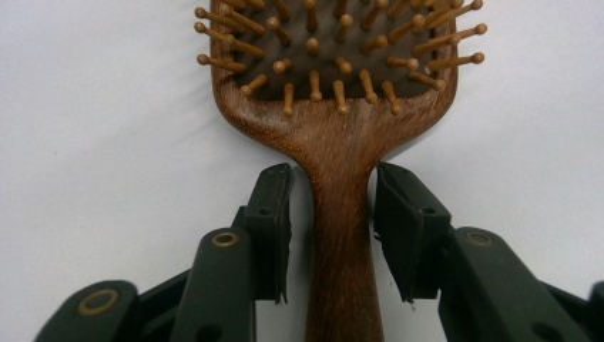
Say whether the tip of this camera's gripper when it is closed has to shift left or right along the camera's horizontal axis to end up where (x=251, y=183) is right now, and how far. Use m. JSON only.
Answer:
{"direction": "left", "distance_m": 0.028}

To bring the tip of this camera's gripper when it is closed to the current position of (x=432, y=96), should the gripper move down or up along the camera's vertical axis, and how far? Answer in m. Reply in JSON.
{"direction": "up", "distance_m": 0.028}

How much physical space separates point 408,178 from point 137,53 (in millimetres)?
109

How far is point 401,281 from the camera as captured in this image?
78 mm

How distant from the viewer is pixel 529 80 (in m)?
0.117

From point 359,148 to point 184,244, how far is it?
0.235 ft

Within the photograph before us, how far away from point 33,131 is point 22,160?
11mm

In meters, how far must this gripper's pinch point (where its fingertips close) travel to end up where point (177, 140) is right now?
0.059

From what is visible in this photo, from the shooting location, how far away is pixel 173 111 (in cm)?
11.6

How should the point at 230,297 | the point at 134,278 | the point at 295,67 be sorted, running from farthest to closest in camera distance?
1. the point at 134,278
2. the point at 295,67
3. the point at 230,297

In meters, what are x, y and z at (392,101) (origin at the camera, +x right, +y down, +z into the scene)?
(0.024, -0.018, 0.081)

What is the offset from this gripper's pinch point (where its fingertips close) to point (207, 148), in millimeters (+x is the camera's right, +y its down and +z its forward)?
(-45, -16, 1)

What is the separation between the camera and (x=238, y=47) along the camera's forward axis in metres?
0.079

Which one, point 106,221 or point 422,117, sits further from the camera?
point 106,221

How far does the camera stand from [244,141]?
0.377 feet

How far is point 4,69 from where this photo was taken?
0.118 metres

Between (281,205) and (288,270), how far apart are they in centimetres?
4.3

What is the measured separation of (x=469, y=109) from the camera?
0.381ft

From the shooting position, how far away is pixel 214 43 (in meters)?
0.086

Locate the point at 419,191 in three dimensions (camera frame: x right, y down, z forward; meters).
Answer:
(0.029, 0.005, 0.077)

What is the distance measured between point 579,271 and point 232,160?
0.131 metres

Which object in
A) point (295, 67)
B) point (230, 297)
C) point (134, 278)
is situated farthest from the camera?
point (134, 278)

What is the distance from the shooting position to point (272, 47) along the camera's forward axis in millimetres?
80

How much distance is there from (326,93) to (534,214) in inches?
3.58

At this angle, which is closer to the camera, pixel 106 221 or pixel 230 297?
pixel 230 297

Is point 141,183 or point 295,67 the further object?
point 141,183

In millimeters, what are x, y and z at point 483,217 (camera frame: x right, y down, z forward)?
(66, 17, 112)
